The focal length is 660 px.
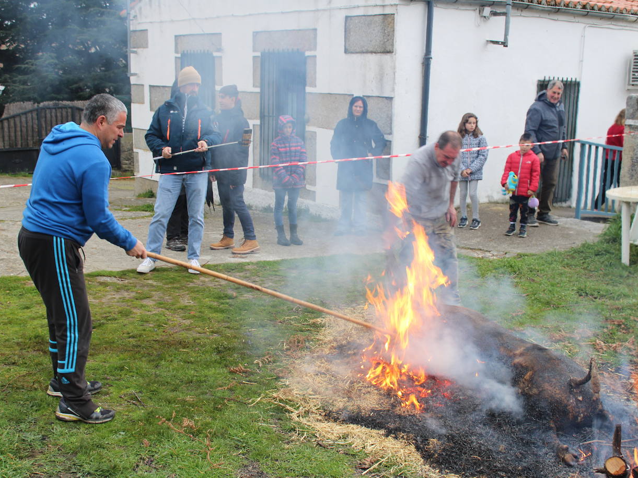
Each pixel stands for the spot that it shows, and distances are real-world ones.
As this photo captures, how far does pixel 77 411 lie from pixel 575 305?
4.87 m

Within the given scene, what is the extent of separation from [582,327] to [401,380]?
2.26m

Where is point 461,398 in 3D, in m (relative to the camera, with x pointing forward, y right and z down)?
(4.52, 0.97, 1.09)

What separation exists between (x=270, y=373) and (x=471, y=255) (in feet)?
14.8

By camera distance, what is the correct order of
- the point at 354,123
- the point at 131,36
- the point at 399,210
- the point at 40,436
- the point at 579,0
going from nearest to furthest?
the point at 40,436 < the point at 399,210 < the point at 354,123 < the point at 579,0 < the point at 131,36

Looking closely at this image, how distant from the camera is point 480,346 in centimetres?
471

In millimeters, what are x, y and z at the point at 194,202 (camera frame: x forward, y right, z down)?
(7798, -1460, -432)

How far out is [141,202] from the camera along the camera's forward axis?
13888 mm

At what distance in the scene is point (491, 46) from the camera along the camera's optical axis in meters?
10.7

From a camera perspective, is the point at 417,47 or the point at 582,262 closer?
the point at 582,262

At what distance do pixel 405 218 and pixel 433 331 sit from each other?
164cm

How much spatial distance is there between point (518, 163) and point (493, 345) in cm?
555

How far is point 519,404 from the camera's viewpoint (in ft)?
14.2

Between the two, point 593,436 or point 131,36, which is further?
point 131,36

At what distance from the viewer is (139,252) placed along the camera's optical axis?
14.7 ft

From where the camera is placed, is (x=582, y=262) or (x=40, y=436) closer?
(x=40, y=436)

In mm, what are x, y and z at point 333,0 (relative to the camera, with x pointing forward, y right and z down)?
(10351, 228, -3729)

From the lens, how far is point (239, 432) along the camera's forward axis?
415 centimetres

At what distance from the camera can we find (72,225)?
4.16m

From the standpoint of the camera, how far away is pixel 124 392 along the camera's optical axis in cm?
463

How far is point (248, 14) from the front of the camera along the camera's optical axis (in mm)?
11872

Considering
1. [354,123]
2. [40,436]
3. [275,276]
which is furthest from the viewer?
[354,123]

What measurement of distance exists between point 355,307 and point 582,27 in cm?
811
